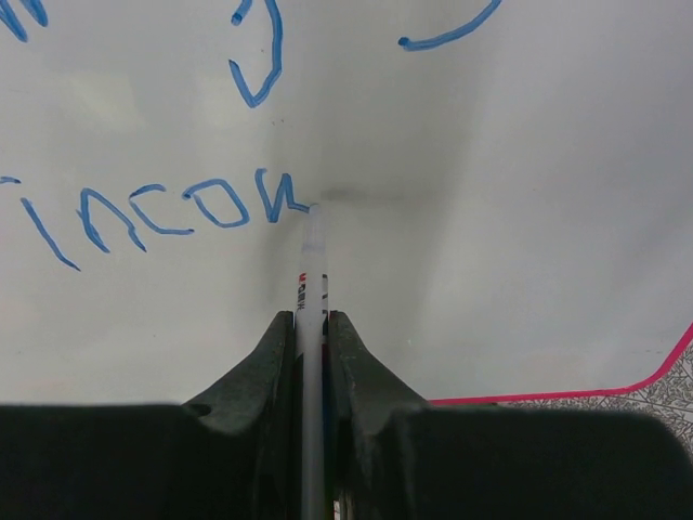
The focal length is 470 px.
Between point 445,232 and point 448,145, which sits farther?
point 445,232

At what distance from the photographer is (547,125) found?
0.173 meters

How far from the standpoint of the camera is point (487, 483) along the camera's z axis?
0.029m

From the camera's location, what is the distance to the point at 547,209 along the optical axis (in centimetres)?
19.9

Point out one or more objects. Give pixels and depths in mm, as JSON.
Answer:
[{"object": "marker", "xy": [314, 255], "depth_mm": 154}]

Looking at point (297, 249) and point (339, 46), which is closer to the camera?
point (339, 46)

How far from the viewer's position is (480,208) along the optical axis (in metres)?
0.196

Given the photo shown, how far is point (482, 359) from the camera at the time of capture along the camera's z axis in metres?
0.268

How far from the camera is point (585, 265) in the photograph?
223mm

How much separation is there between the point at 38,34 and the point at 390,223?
0.140 m

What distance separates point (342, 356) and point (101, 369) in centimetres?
21.5

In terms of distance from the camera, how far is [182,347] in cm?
24.9

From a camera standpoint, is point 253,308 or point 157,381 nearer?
point 253,308

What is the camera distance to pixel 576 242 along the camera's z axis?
0.697ft

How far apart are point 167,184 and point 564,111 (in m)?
0.149

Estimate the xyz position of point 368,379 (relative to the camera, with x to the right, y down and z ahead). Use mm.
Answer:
(4, 22, 87)

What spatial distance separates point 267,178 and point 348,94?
4.4 centimetres

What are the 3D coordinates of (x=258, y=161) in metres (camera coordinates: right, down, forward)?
(-0.034, -0.037, 0.176)
